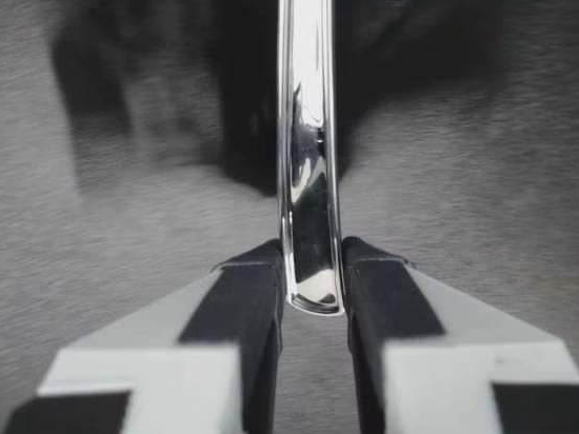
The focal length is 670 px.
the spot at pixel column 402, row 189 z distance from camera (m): 0.172
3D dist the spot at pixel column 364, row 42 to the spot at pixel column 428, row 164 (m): 0.036
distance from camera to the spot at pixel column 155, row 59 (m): 0.153
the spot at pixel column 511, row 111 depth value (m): 0.162
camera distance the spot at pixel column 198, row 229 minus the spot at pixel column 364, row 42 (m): 0.023
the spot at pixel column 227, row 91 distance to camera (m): 0.157
